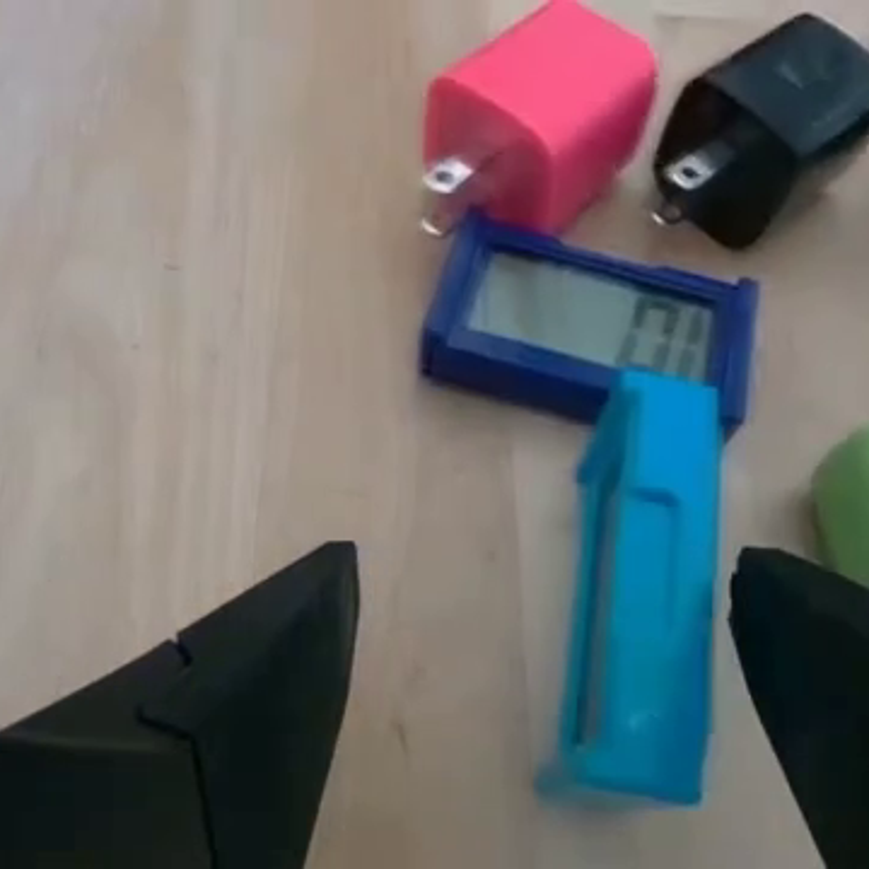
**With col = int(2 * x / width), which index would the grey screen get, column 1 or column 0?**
column 1

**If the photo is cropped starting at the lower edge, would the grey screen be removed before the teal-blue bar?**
no

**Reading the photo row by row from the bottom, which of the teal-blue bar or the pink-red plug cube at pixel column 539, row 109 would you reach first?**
the teal-blue bar

